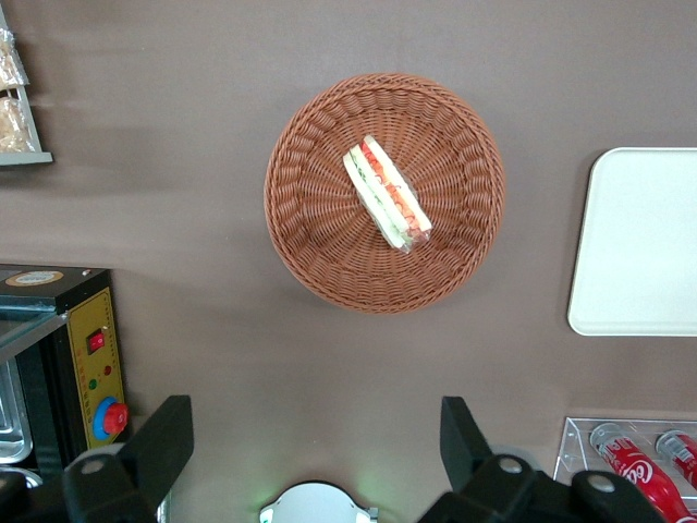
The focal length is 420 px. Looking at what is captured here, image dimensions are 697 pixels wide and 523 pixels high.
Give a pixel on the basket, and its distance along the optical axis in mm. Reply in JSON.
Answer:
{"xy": [316, 256], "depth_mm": 571}

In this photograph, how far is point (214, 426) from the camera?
67.8cm

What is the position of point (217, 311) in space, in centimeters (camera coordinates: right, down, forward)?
(-19.7, 6.4, 61.9)

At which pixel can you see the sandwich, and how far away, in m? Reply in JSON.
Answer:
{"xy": [387, 195], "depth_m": 0.470}

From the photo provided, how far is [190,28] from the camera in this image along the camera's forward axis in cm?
51.2

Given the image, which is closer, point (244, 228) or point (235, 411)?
point (244, 228)

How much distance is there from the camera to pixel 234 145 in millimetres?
551

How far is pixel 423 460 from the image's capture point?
2.270 feet

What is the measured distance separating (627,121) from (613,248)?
0.551ft

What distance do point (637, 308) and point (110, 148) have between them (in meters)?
0.766

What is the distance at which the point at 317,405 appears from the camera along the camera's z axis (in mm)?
665

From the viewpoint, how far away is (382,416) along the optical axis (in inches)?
26.33

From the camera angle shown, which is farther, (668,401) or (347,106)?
(668,401)

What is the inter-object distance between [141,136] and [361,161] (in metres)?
0.293

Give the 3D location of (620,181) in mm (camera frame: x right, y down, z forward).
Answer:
(356, -114, 556)

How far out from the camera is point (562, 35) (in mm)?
509

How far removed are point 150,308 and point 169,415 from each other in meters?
0.544

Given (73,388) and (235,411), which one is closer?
(73,388)

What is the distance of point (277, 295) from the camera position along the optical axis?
612mm
